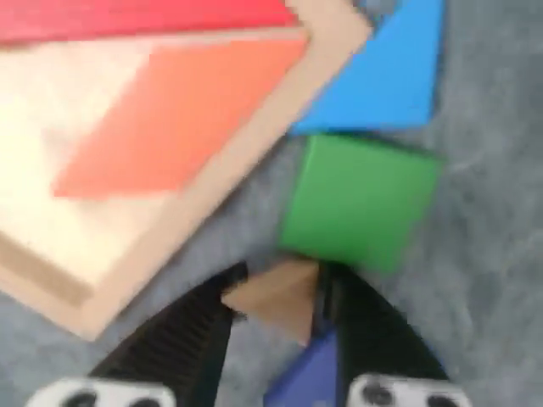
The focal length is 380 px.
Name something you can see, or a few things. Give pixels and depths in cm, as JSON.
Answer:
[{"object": "small tan triangle", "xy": [277, 297], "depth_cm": 11.2}, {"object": "green square", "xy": [360, 198], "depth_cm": 10.5}, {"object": "blue triangle", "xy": [382, 71], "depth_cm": 9.1}]

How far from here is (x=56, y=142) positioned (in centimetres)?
10.3

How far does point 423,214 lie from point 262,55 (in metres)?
0.07

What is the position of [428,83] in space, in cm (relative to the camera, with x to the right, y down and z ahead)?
(3.9, -2.8, 9.3)

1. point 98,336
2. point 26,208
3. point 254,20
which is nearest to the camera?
point 254,20

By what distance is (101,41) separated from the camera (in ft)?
0.30

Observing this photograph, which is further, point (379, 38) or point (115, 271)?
point (115, 271)

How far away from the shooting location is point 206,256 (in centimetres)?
12.3

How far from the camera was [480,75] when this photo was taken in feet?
0.32

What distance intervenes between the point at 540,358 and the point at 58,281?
0.17 meters

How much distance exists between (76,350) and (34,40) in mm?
107

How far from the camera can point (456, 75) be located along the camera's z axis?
9.8 cm

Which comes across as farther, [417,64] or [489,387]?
[489,387]

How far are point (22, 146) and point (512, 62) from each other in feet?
0.42

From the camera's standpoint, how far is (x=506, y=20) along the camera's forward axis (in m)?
0.09

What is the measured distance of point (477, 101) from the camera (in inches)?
3.97

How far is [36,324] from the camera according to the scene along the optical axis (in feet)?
0.44

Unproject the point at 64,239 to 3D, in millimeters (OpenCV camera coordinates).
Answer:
(-61, 12, 117)
